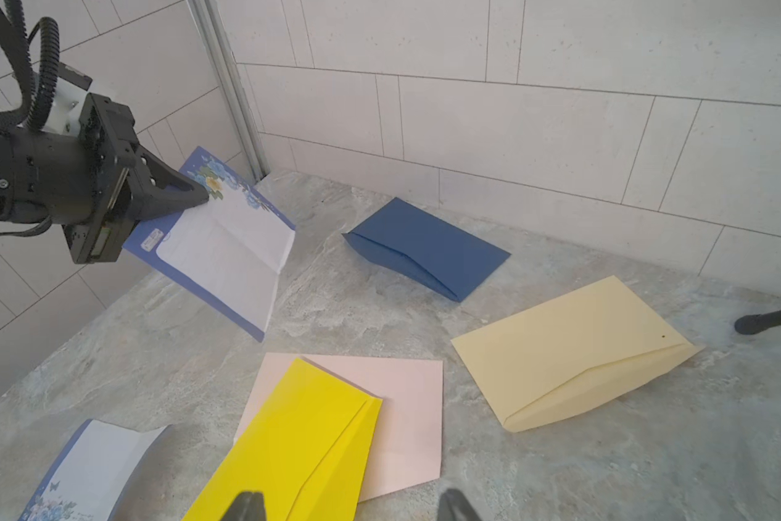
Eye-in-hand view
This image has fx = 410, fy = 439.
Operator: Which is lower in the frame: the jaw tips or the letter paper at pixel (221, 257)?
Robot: The jaw tips are lower in the frame.
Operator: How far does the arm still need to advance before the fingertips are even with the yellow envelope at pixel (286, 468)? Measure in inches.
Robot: 9.1 inches in the pointing direction.
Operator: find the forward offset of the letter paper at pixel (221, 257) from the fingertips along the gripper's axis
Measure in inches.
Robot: It's 9.3 inches.
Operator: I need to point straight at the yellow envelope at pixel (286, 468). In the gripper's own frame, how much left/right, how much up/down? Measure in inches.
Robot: In the tool frame, pointing the fingers straight at the yellow envelope at pixel (286, 468) calls for a shift of 2.5 inches to the left and 10.6 inches down.
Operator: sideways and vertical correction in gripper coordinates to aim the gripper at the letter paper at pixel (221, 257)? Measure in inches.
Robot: The sideways and vertical offset from the gripper's axis to the letter paper at pixel (221, 257) is 4.0 inches to the left and 2.0 inches down.
